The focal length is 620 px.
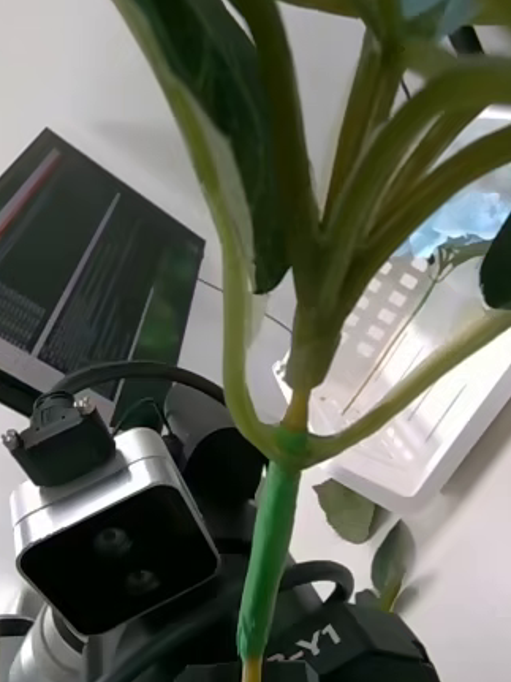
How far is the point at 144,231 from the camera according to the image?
1.956 metres

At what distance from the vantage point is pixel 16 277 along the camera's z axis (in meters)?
1.598

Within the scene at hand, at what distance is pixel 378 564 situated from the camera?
625mm

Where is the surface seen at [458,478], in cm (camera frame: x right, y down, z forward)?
(19.3, 13.2, 59.3)

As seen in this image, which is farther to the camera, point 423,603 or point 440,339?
point 440,339

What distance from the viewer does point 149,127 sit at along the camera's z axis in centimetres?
203.2

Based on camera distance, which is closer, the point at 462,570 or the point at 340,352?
the point at 462,570

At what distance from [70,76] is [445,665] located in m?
1.933

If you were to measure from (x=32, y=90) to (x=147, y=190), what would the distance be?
45.6 cm

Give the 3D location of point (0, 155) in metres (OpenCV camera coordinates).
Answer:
(-0.800, -0.581, 1.948)

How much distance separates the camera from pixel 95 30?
191.0cm

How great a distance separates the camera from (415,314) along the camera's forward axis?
2.506ft

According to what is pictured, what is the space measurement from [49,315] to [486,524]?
1295 mm

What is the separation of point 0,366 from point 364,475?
1123 millimetres

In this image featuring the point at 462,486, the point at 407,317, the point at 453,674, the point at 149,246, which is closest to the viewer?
the point at 453,674

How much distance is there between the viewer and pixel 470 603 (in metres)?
0.514

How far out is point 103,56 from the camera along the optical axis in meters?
1.936

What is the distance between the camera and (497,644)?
473 millimetres

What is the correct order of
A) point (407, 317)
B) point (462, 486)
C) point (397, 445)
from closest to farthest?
point (462, 486)
point (397, 445)
point (407, 317)

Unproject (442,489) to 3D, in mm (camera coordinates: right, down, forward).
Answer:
(182, 145, 605)

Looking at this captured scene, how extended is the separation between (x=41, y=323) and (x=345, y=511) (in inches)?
43.23

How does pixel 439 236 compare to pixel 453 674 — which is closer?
pixel 453 674

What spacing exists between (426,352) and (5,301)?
3.860 ft
